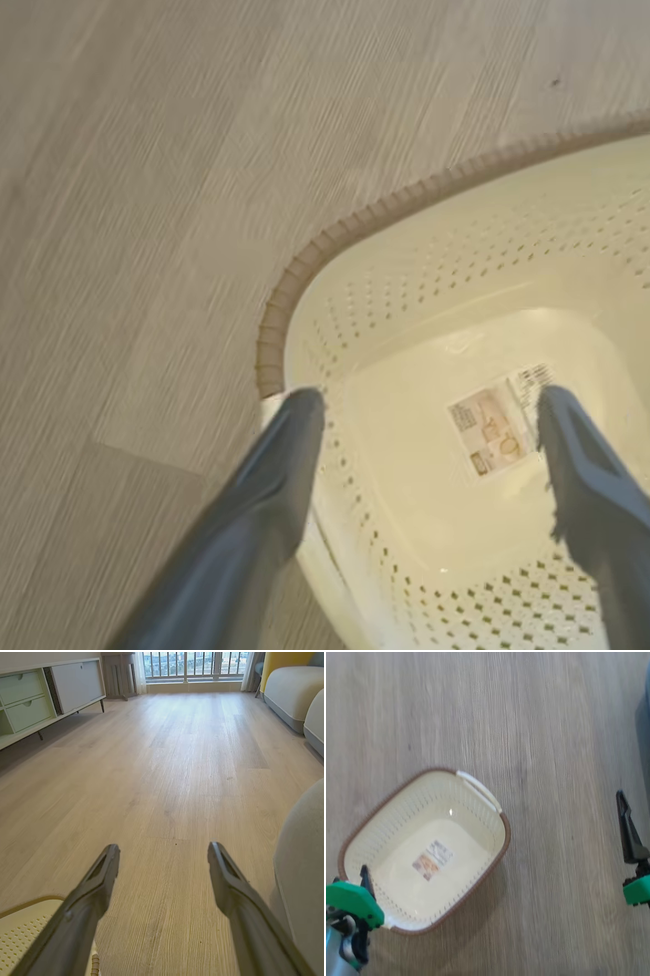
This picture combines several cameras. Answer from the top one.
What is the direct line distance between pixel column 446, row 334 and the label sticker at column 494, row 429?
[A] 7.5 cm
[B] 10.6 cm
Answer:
[A] 7.5 cm
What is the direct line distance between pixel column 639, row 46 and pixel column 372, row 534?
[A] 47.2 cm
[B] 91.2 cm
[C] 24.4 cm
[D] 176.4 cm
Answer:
[A] 47.2 cm
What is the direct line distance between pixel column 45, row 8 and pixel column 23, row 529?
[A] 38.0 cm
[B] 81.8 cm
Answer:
[A] 38.0 cm
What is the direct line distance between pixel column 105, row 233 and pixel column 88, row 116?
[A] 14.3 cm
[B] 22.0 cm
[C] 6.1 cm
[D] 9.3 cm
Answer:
[D] 9.3 cm
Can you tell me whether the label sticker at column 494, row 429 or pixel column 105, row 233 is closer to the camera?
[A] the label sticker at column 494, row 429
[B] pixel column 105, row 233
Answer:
[A] the label sticker at column 494, row 429
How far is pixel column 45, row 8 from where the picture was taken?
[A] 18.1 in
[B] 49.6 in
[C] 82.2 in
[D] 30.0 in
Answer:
[A] 18.1 in
